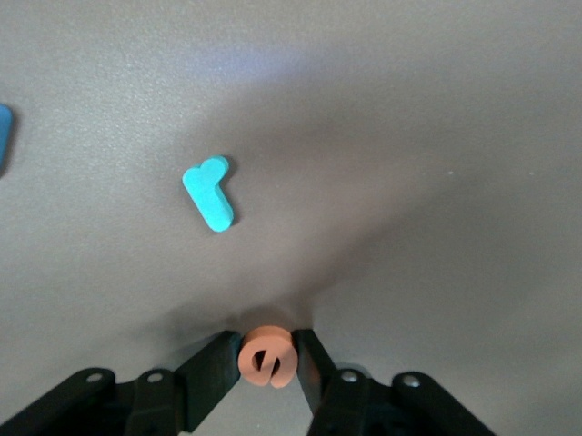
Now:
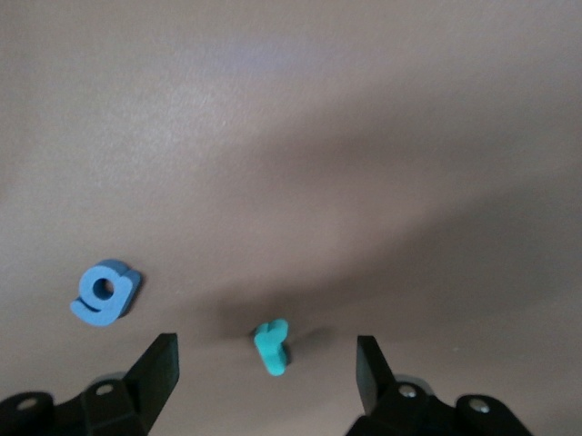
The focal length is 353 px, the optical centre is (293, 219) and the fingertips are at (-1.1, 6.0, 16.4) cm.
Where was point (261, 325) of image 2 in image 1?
[191, 167]
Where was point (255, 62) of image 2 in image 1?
out of view
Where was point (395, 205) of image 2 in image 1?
out of view
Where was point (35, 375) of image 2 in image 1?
out of view
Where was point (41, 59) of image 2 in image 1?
out of view
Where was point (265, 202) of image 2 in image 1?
out of view
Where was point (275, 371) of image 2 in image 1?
[219, 224]
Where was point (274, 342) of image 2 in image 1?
[209, 181]
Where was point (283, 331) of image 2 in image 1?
[220, 166]
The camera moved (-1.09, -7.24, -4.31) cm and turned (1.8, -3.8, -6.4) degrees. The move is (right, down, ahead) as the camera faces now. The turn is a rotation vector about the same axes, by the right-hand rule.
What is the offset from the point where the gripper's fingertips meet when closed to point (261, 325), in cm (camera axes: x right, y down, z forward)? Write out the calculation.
Same point in image 1: (191, 167)
Lens distortion: small
With the camera's turn undone = (191, 167) rotated by (-1.8, 3.8, 6.4) degrees = (222, 169)
Shift in y = 169 − 325 = -156 px
Pixels from centre = 169 − 219 = -50 px
Depth = (focal length × move down − pixels from centre × move ahead) / shift = (353 × (-7.24) − (-50) × (-4.31)) / (-156) = (-2555.72 − 215.5) / (-156) = -2771.22 / (-156) = 17.8 cm
Right of the camera = (x − centre x) × depth / focal length = (261 − 293) × 17.8 / 353 = -1.6 cm
Down from the camera = (y − centre y) × depth / focal length = (325 − 219) × 17.8 / 353 = 5.3 cm
From the fingertips = (right, down, depth) − fingertips = (-1.6, 5.3, 17.8) − (-1.1, 6.0, 16.4) = (-0.5, -0.7, 1.4) cm
Would closing now pinch that exact spot? maybe
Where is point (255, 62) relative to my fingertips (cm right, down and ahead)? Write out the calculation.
Same point in image 1: out of view, so can't triangulate
Depth by eye ≈ 14.7 cm
Right of the camera = (x − centre x) × depth / focal length = (255 − 293) × 14.7 / 353 = -1.6 cm
Down from the camera = (y − centre y) × depth / focal length = (62 − 219) × 14.7 / 353 = -6.5 cm
From the fingertips = (right, down, depth) − fingertips = (-1.6, -6.5, 14.7) − (-1.1, 6.0, 16.4) = (-0.5, -12.5, -1.7) cm
Would closing now pinch that exact spot? no
